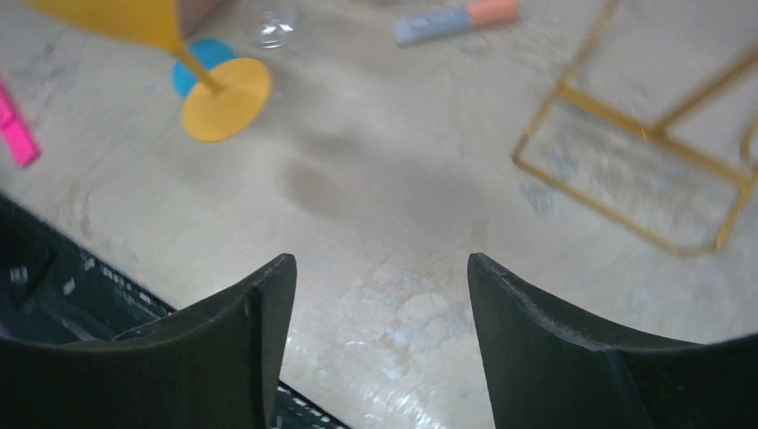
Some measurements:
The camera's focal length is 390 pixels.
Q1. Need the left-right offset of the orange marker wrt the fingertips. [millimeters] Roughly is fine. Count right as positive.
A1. 65

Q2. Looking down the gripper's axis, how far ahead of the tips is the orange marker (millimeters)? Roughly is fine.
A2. 292

